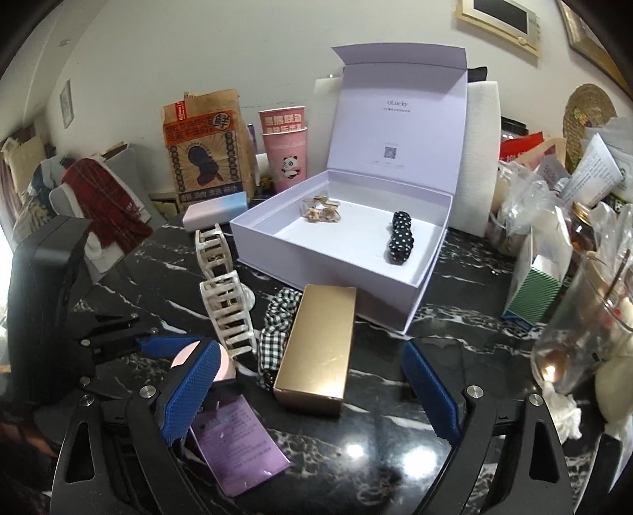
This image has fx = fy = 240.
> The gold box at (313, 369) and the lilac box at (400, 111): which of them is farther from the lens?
The lilac box
